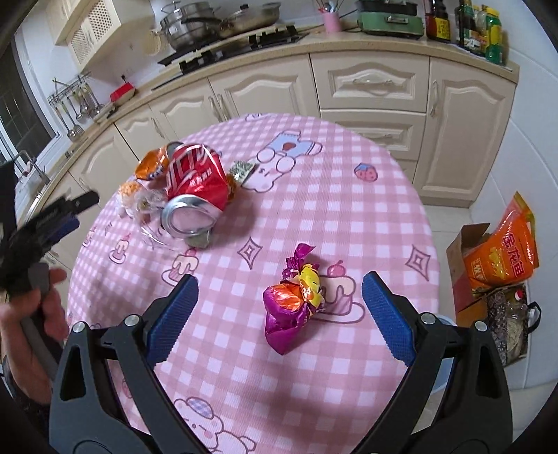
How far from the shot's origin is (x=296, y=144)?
11.52 inches

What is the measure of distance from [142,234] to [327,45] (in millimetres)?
701

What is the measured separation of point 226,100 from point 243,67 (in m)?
0.170

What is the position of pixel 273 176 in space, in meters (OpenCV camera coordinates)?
(-0.009, -0.048, 0.260)

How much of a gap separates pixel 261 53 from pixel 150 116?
0.687 m

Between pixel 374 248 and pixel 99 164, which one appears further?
pixel 99 164

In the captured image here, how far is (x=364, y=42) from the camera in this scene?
460 mm

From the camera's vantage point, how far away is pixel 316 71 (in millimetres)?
593

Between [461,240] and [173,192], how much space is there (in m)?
0.931

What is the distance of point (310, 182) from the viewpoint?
0.238 metres

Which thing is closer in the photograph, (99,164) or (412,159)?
(412,159)

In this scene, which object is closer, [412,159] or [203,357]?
[203,357]

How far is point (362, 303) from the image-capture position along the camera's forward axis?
0.477 feet

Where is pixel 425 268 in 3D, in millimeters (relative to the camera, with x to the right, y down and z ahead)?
(120, 44, 145)

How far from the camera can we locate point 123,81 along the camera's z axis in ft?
4.003

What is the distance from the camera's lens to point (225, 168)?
11.77 inches

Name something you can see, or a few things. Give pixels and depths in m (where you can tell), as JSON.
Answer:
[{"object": "orange bag", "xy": [502, 255]}, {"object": "pale blue bin", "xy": [445, 374]}, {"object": "red can", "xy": [194, 190], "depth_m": 0.199}, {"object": "purple foil wrapper", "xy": [293, 311], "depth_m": 0.128}]

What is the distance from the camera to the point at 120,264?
0.774 ft
